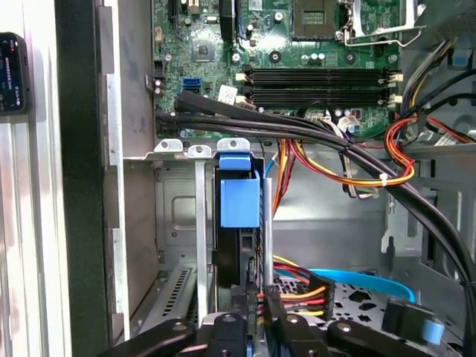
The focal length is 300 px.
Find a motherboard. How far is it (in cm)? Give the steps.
Position in the image: (273, 55)
Edge pixels: (154, 68), (397, 68)
Apparent size = 397 − 154 = 243 px
Physical size ≈ 24.1 cm
Distance from the camera = focal length × physical size ÷ apparent size = 300 × 24.1 ÷ 243 = 29.8 cm
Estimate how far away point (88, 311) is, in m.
0.14
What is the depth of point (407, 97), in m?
0.29
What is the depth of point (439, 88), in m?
0.28
